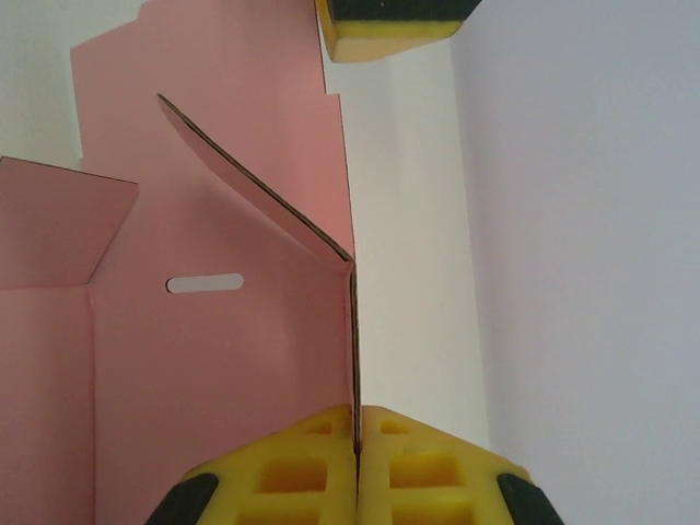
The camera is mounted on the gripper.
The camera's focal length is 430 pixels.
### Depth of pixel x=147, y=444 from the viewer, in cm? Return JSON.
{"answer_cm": 14.3}

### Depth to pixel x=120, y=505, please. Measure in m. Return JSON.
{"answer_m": 0.143}

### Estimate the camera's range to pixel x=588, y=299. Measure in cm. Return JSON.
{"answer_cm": 47.0}

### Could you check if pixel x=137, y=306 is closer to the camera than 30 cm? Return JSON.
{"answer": true}

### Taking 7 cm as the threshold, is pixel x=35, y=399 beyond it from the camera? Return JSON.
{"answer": true}

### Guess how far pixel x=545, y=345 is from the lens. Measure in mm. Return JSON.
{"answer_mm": 499}

